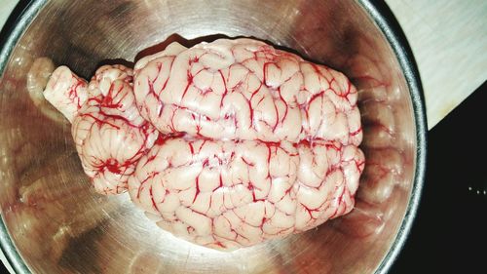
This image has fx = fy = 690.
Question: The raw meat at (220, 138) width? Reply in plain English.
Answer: The raw meat at (220, 138) is approximately 7.8 cm in width.

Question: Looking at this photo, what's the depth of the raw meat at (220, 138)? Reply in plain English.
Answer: Looking through the camera, the raw meat at (220, 138) is about 25.5 cm away.

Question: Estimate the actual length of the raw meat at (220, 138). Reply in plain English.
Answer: Along its longest axis, the raw meat at (220, 138) measures 12.3 cm.

